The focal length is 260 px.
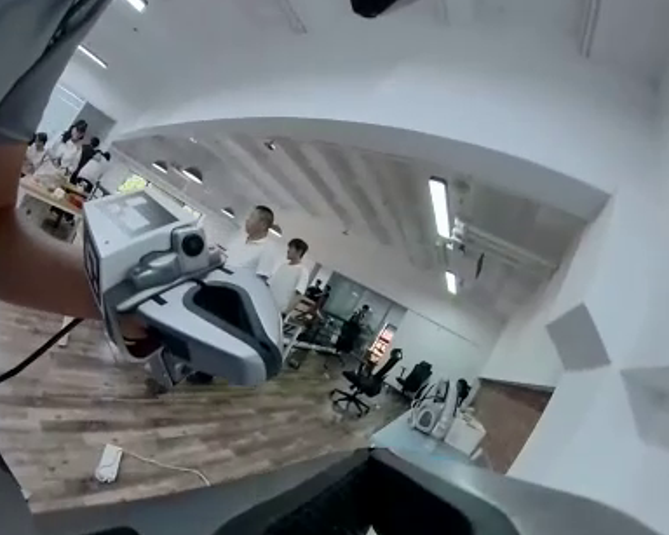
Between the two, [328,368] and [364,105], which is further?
[328,368]

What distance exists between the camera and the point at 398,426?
1.426 metres

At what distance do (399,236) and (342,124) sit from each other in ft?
12.880

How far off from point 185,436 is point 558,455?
6.521 feet

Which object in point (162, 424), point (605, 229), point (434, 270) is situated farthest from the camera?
point (434, 270)

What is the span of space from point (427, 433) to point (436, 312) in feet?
11.077

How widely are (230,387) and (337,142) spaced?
91.75 inches

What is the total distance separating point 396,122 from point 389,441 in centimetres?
162.6

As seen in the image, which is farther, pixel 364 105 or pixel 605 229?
pixel 364 105

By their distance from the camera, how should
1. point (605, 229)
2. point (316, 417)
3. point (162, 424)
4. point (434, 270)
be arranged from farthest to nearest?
point (434, 270) > point (316, 417) > point (162, 424) > point (605, 229)

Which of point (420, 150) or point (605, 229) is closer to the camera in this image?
point (605, 229)

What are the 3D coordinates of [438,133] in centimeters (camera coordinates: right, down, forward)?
(44.7, -62.6, 111.7)

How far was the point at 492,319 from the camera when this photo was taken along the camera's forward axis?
409.1 centimetres

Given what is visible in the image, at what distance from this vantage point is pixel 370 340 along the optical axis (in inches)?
191.65

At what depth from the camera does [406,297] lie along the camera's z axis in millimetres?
4882

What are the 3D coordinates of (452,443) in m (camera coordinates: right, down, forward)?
(0.806, 1.200, 1.429)

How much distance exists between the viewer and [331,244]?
5944mm

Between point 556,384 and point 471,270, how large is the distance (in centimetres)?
306.2

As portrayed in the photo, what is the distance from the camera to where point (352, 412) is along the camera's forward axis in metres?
3.308

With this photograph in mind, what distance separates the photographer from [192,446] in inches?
52.75

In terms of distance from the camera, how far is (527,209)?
8.324 feet

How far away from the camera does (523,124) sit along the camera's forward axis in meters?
0.954

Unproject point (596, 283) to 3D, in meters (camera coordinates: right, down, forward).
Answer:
(0.748, 0.004, 0.547)
